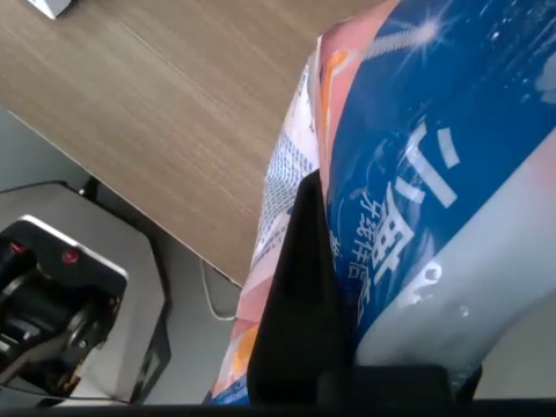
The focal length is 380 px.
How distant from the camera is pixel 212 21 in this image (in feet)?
1.261

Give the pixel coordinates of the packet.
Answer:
(477, 197)

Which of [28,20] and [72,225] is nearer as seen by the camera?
[28,20]

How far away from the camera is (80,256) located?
0.899m

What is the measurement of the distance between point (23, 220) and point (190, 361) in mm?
552

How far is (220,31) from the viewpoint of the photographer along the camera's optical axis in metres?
0.385

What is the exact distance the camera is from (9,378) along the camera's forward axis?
80.4 cm

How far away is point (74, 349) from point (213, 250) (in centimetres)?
73.5

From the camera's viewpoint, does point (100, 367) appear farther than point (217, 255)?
Yes

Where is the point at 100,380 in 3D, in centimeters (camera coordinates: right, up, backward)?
(-38.6, -37.6, -84.7)

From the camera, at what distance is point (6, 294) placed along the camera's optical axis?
2.828ft

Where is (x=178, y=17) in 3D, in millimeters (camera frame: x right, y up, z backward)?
(-97, 189, -379)

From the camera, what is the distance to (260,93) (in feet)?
1.252

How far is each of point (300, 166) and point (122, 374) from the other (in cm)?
89.3

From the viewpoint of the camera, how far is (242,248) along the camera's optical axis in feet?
1.179

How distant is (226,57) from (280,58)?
5.5cm

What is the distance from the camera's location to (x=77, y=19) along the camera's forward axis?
364mm

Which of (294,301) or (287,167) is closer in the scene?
(294,301)
